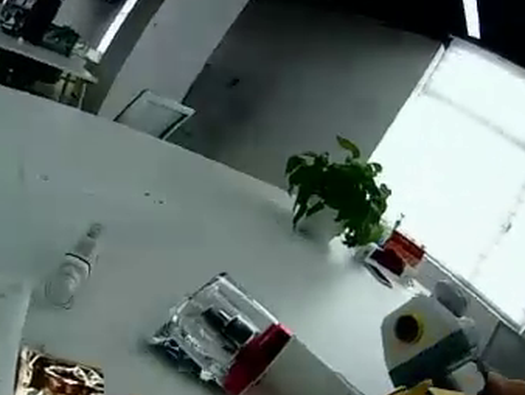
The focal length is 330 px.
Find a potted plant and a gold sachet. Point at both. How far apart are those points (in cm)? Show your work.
Potted plant: pixel (340, 190), depth ≈ 97.5 cm
Gold sachet: pixel (55, 388), depth ≈ 15.7 cm
Gap across the image ≈ 40.8 cm
Depth gap = 97.5 - 15.7 = 81.8 cm
Straight-line distance = sqrt(gap across the image^2 + depth gap^2) = sqrt(40.8^2 + 81.8^2) = 91.4 cm
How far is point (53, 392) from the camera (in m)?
0.154
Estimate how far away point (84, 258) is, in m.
0.255
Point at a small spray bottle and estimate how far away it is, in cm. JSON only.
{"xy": [70, 266], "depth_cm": 23.7}
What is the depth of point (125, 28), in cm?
219.8
